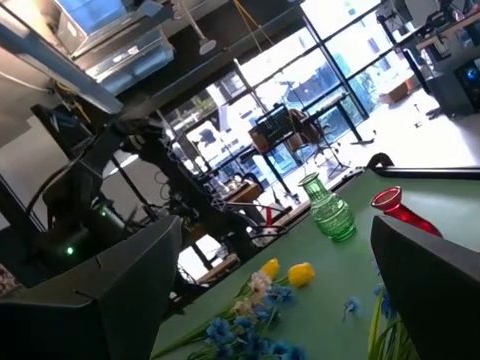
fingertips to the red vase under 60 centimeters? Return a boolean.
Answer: True
